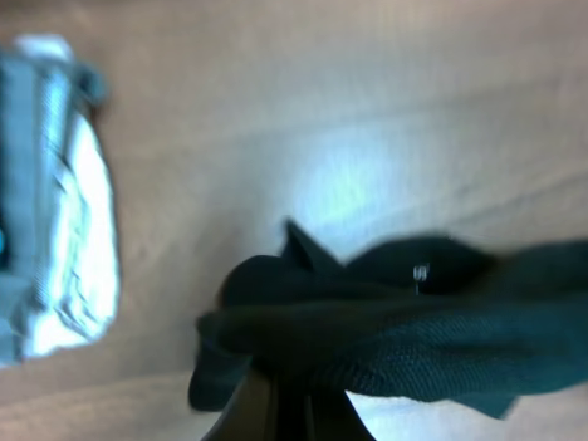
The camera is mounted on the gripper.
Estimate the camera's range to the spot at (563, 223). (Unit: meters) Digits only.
0.410

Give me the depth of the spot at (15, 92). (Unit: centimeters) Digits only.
29.7

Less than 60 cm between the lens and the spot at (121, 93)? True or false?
True.

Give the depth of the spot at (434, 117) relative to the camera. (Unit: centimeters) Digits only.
41.2

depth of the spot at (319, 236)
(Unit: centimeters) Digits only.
40.1

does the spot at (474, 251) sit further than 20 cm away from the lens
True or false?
True.

